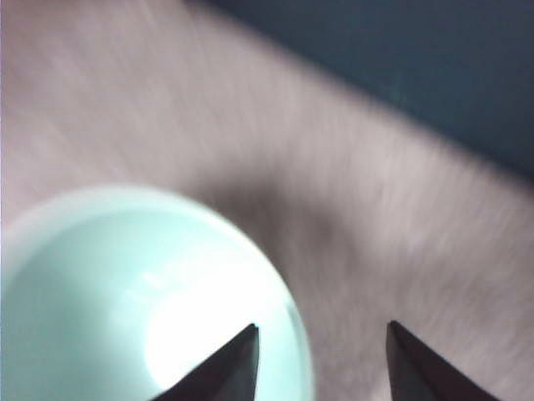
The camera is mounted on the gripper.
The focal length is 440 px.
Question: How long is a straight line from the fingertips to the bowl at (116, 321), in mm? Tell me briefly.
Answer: I estimate 109 millimetres.

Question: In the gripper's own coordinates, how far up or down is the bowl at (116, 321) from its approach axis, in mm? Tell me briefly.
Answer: Move 31 millimetres down.

